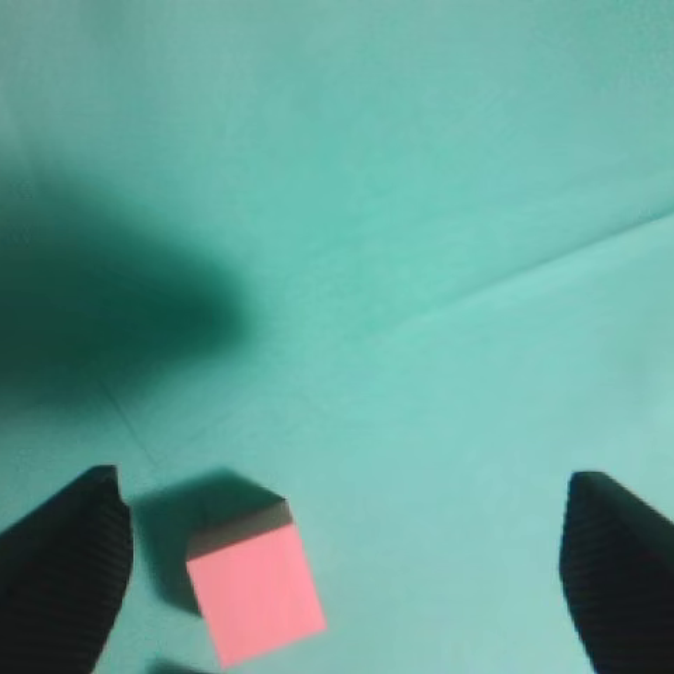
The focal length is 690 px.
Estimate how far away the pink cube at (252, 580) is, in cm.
18.3
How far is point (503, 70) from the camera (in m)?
0.230
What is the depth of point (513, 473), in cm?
22.0
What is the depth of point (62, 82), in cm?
19.6
